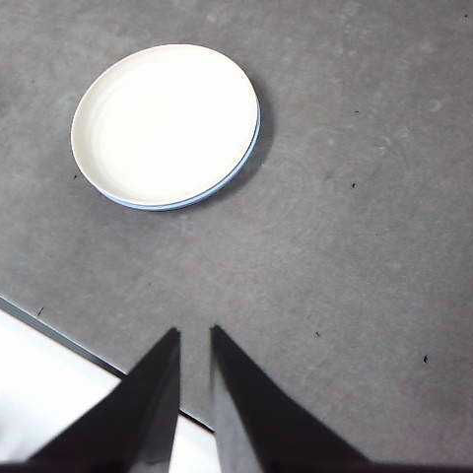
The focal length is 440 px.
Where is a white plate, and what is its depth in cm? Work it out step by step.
Location: (167, 123)
Edges: (101, 191), (231, 61)
Apparent size = √((231 - 101)² + (191 - 61)²) = 184 px
Actual size ≈ 19.9 cm
Depth = focal length · actual size / apparent size = 440 · 19.9 / 184 = 47.6 cm
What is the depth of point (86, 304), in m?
0.438
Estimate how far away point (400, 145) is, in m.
0.432
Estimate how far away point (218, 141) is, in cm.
46.9
